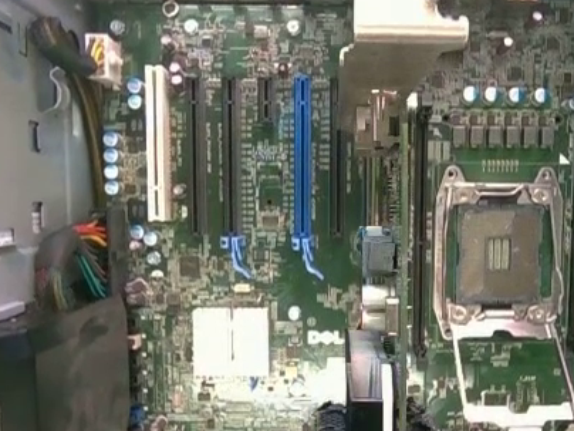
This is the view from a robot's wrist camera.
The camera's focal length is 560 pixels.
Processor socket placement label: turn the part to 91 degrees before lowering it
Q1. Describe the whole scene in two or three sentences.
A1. The inside of a computer case is seen from above, with a green circuit board filling most of the view. A row of upright expansion slots, one white, one blue and others black, sits left of centre, and a processor socket in a metal frame is on the right. Bundled cables and a grey metal panel are along the left side.

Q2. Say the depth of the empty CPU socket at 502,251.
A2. The empty CPU socket at 502,251 sits about 319 mm away.

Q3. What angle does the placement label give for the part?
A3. 91 degrees

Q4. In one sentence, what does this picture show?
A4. It shows an open computer with a green circuit board, several expansion slots and a processor socket in a metal frame.

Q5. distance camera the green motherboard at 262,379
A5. The green motherboard at 262,379 sits about 332 mm away.

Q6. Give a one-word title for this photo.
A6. Motherboard

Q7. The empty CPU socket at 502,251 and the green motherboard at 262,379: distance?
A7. My estimate is 162 mm.

